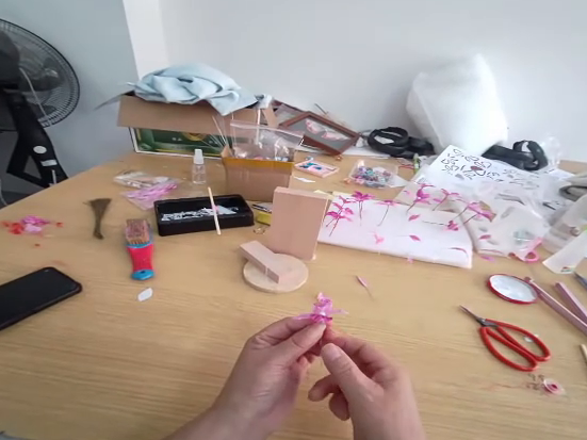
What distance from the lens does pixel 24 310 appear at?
0.41m

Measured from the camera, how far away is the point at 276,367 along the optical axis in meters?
0.26

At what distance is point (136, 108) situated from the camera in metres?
0.77

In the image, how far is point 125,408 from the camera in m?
0.32

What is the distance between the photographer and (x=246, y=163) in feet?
2.11

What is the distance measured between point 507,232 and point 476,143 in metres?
0.54

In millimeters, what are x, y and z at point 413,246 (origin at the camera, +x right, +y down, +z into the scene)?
(203, 60, 556)

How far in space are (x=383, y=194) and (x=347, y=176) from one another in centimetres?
11.7

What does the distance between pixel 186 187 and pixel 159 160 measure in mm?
206

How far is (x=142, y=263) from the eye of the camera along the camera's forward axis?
49.9 centimetres

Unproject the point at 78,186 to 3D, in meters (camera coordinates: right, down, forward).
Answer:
(-0.432, -0.090, 0.693)

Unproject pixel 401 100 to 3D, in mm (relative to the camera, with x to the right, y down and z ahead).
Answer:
(370, -540, 1129)

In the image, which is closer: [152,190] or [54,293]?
[54,293]

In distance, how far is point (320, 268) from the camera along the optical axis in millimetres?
525

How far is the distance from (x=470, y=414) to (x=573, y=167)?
115.8 cm

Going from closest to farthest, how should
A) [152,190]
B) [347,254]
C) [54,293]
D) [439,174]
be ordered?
[54,293] < [347,254] < [152,190] < [439,174]

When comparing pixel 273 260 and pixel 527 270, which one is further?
pixel 527 270

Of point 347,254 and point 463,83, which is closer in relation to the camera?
point 347,254

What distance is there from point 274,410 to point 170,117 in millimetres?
781

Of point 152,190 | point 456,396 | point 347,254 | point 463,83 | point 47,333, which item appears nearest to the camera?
point 456,396

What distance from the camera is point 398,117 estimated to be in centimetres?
115.8

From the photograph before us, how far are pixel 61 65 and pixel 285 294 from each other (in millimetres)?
1217

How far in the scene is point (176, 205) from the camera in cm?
64.6
